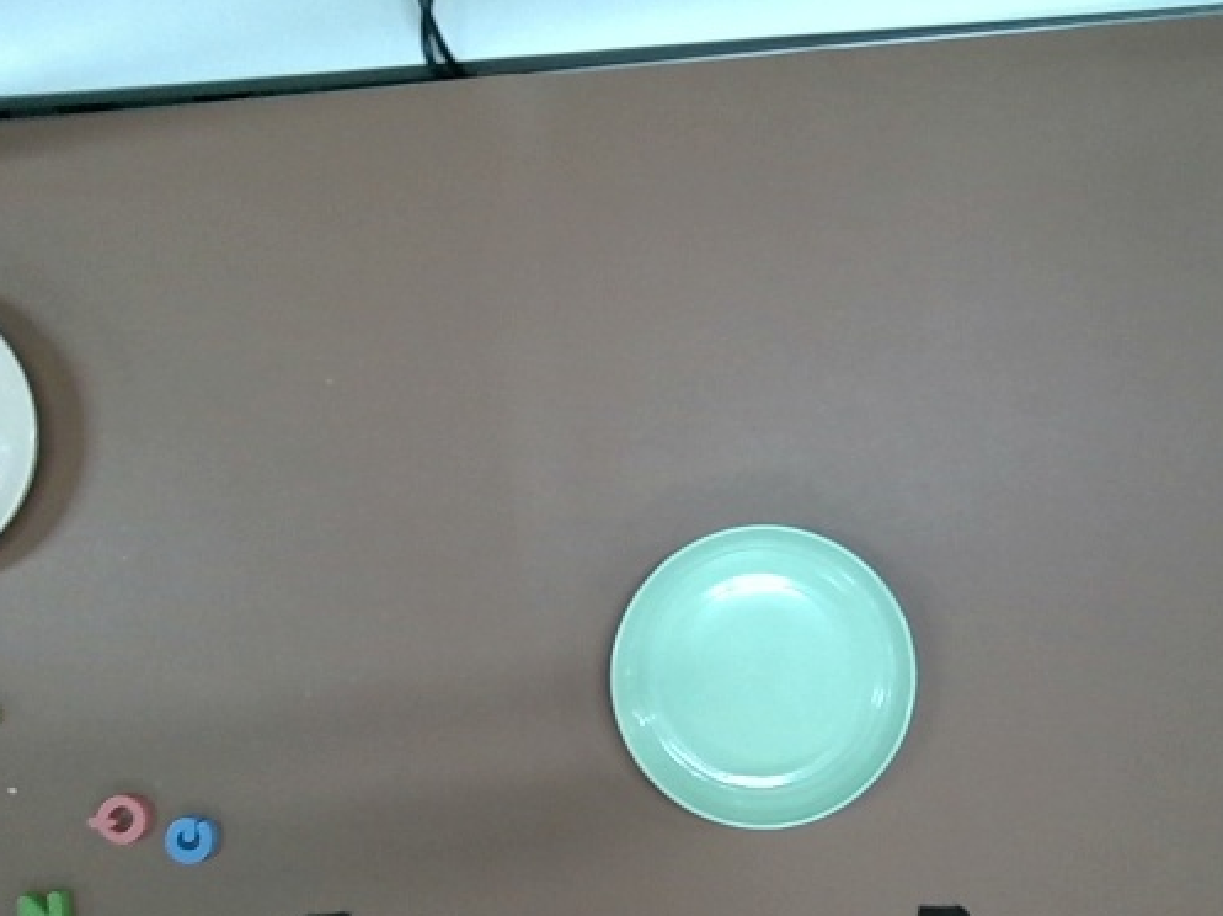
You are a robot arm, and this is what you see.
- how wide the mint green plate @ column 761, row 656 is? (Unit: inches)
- Something like 7.8 inches.
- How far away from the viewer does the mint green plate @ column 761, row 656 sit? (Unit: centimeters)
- Depth: 63.8 centimeters.
